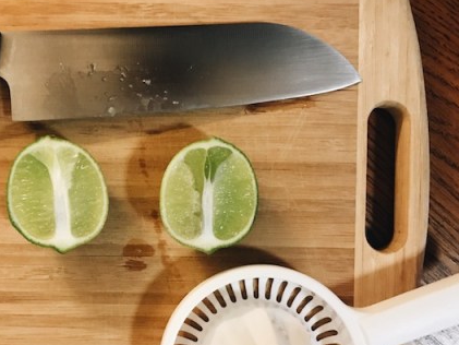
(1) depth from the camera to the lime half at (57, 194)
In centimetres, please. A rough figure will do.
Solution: Close to 48 centimetres.
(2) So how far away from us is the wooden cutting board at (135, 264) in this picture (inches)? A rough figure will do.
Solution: 20 inches or so.
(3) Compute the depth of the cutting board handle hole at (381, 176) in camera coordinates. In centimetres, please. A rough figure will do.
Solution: 52 centimetres.
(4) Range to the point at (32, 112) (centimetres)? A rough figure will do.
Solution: The depth is 49 centimetres.
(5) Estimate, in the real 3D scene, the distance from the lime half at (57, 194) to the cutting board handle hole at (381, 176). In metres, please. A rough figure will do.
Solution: About 0.17 metres.
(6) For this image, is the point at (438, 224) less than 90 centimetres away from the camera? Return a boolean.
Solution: true
